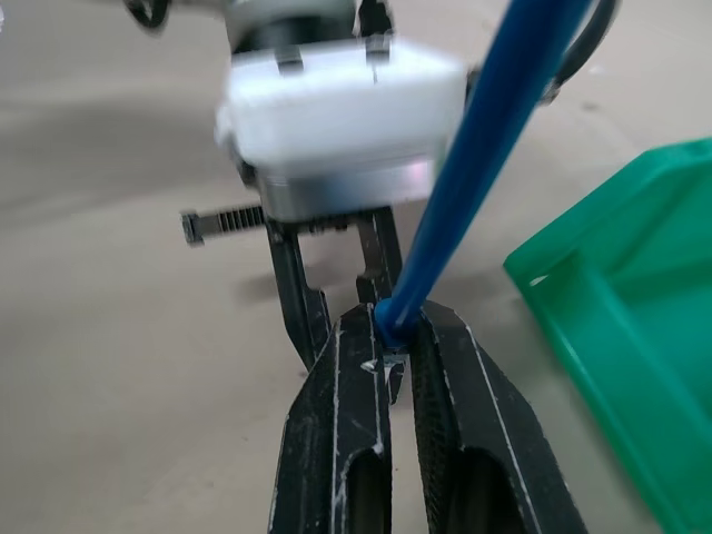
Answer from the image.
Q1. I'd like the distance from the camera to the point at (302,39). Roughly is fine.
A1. 0.14 metres

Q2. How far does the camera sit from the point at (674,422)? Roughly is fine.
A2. 0.14 metres

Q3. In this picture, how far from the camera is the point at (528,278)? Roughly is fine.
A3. 0.18 metres

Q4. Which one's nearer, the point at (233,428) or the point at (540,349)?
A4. The point at (233,428)

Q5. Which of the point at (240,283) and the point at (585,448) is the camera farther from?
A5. The point at (240,283)

